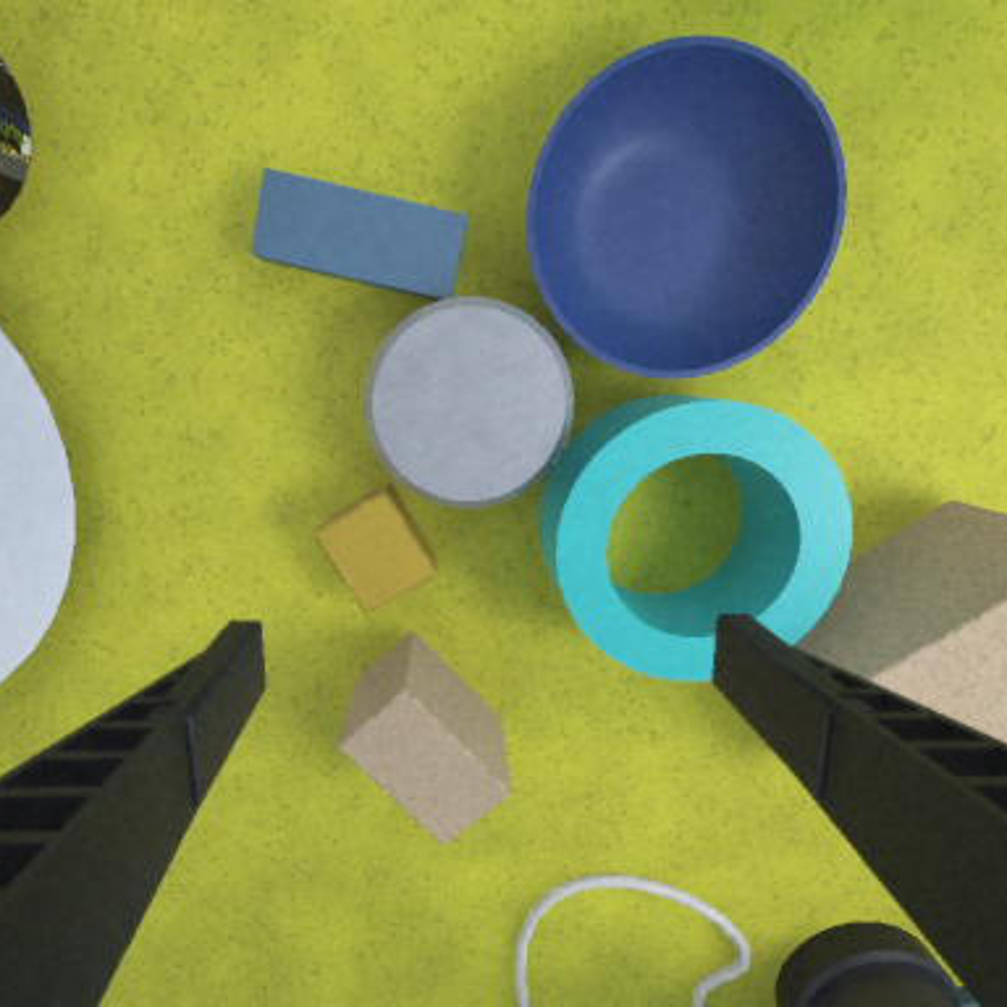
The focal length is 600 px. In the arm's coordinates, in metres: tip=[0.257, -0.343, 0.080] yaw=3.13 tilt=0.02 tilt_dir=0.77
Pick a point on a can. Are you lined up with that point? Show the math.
Can: pixel (468, 402)
Going straight down, the gripper lands at: (467, 501)
Gap right in the image ~ -0.001 m
Gap up in the image ~ 0.048 m
Image right, in the arm's axes = (cos(yaw), sin(yaw)) = (cos(3.13), sin(3.13)) = (-1.000, 0.012)
Image up, in the arm's axes = (-sin(yaw), cos(yaw)) = (-0.012, -1.000)
Move = gap right * image right + gap up * image up = -0.001 * (-1.000, 0.012) + 0.048 * (-0.012, -1.000) = (0.000, -0.048) m
Goal = tip + move = (0.257, -0.343) + (0.000, -0.048) = (0.257, -0.391) m
Length of the move = sqrt(0.000**2 + (-0.048)**2) = 0.048 m
Lined up (within 0.02 m)? 0.048 >= 0.02, so no
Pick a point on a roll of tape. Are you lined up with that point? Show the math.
Roll of tape: pixel (764, 557)
Going straight down, the gripper lands at: (467, 501)
Gap right in the image ~ 0.127 m
Gap up in the image ~ -0.021 m
Image right, in the arm's axes = (cos(yaw), sin(yaw)) = (cos(3.13), sin(3.13)) = (-1.000, 0.012)
Image up, in the arm's axes = (-sin(yaw), cos(yaw)) = (-0.012, -1.000)
Move = gap right * image right + gap up * image up = 0.127 * (-1.000, 0.012) + (-0.021) * (-0.012, -1.000) = (-0.127, 0.023) m
Goal = tip + move = (0.257, -0.343) + (-0.127, 0.023) = (0.130, -0.320) m
Length of the move = sqrt((-0.127)**2 + 0.023**2) = 0.129 m
Lined up (within 0.02 m)? 0.129 >= 0.02, so no
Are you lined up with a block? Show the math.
Block: pixel (376, 546)
Going straight down, the gripper lands at: (467, 501)
Gap right in the image ~ -0.041 m
Gap up in the image ~ -0.013 m
Image right, in the arm's axes = (cos(yaw), sin(yaw)) = (cos(3.13), sin(3.13)) = (-1.000, 0.012)
Image up, in the arm's axes = (-sin(yaw), cos(yaw)) = (-0.012, -1.000)
Move = gap right * image right + gap up * image up = -0.041 * (-1.000, 0.012) + (-0.013) * (-0.012, -1.000) = (0.041, 0.013) m
Goal = tip + move = (0.257, -0.343) + (0.041, 0.013) = (0.298, -0.330) m
Length of the move = sqrt(0.041**2 + 0.013**2) = 0.043 m
Lined up (within 0.02 m)? 0.043 >= 0.02, so no
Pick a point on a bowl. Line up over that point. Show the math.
Bowl: pixel (685, 205)
Going straight down, the gripper lands at: (467, 501)
Gap right in the image ~ 0.092 m
Gap up in the image ~ 0.126 m
Image right, in the arm's axes = (cos(yaw), sin(yaw)) = (cos(3.13), sin(3.13)) = (-1.000, 0.012)
Image up, in the arm's axes = (-sin(yaw), cos(yaw)) = (-0.012, -1.000)
Move = gap right * image right + gap up * image up = 0.092 * (-1.000, 0.012) + 0.126 * (-0.012, -1.000) = (-0.094, -0.125) m
Goal = tip + move = (0.257, -0.343) + (-0.094, -0.125) = (0.163, -0.468) m
Length of the move = sqrt((-0.094)**2 + (-0.125)**2) = 0.156 m
Already lined up (within 0.02 m)? 0.156 >= 0.02, so no
